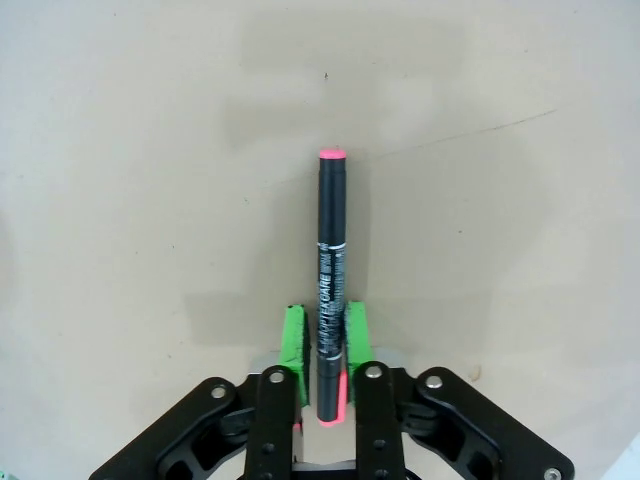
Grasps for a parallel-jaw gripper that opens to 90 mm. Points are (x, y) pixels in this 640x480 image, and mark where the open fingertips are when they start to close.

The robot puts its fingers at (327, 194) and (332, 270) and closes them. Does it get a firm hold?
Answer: No

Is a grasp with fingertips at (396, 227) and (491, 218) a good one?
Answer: No

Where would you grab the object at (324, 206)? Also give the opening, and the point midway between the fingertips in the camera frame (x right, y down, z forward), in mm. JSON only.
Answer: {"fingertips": [[277, 235], [381, 224]], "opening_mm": 38, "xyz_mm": [3, -6, 130]}

